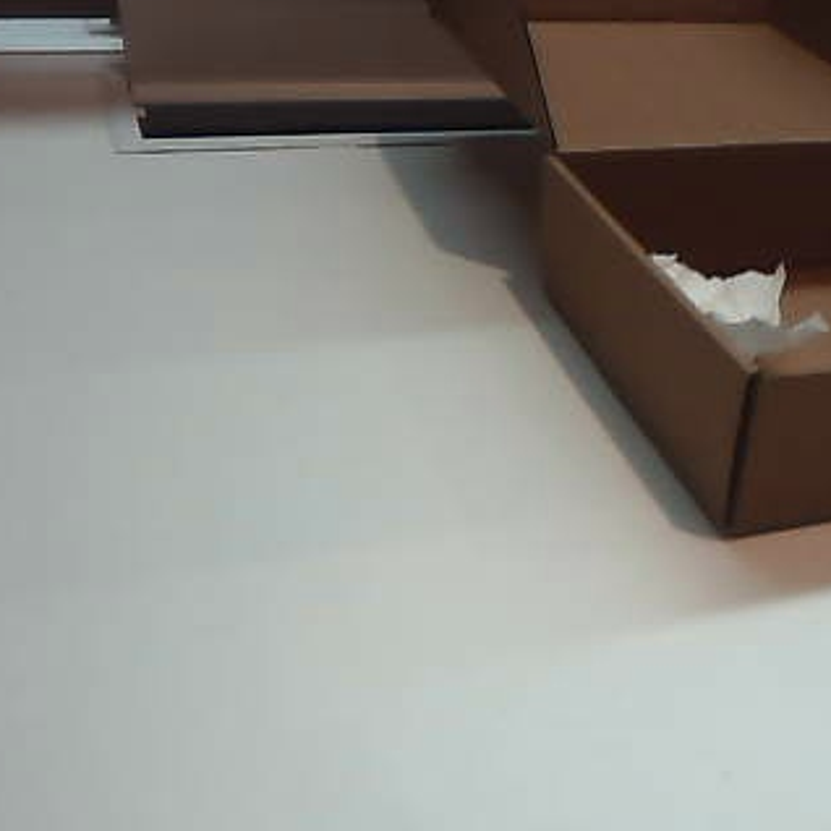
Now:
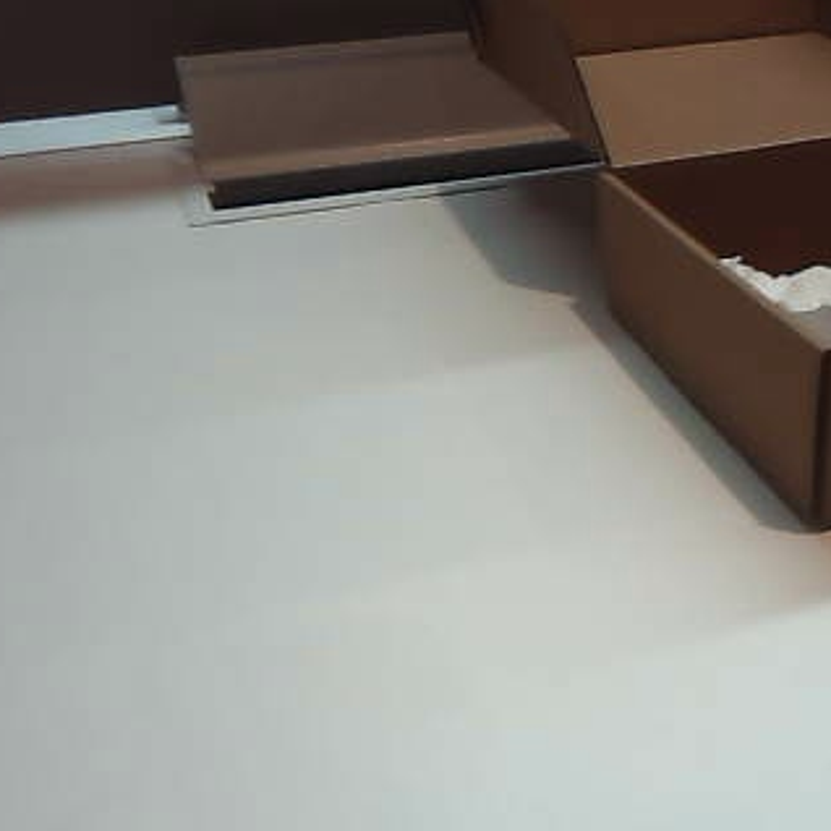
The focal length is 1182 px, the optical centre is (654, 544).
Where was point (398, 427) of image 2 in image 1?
[323, 393]
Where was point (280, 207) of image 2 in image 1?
[214, 142]
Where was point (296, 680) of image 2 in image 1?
[206, 651]
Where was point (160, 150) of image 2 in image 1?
[89, 64]
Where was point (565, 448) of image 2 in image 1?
[490, 431]
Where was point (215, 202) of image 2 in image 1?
[145, 129]
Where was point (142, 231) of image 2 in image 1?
[66, 152]
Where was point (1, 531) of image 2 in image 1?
out of view
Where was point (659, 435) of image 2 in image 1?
[583, 426]
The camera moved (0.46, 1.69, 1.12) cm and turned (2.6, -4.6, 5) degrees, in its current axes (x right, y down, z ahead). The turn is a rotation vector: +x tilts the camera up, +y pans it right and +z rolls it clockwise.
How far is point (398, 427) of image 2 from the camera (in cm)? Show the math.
Same point in image 1: (323, 393)
Lens distortion: small
With the camera's turn undone = (323, 393) rotated by (-2.6, 4.6, -5) degrees = (415, 474)
Shift in y = 474 − 427 = 47 px
Pixels from centre = 474 − 544 = -70 px
Depth = (focal length × move down − pixels from centre × move ahead) ÷ shift = (1182 × 1.69 − (-70) × 1.12) ÷ 47 = (1997.58 − (-78.4)) ÷ 47 = 2075.98 ÷ 47 = 44.2 cm
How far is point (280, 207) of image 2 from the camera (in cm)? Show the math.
Same point in image 1: (214, 142)
Lens distortion: small
With the camera's turn undone = (214, 142) rotated by (-2.6, 4.6, -5) degrees = (295, 245)
Shift in y = 245 − 207 = 38 px
Pixels from centre = 245 − 544 = -299 px
Depth = (focal length × move down − pixels from centre × move ahead) ÷ shift = (1182 × 1.69 − (-299) × 1.12) ÷ 38 = (1997.58 − (-334.88)) ÷ 38 = 2332.46 ÷ 38 = 61.4 cm
